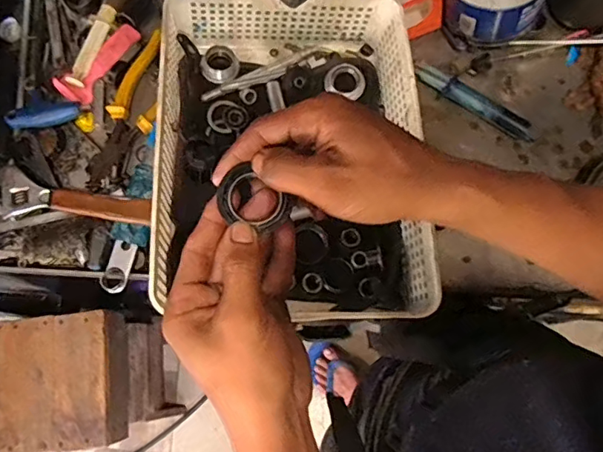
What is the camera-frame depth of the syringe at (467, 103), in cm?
57.2
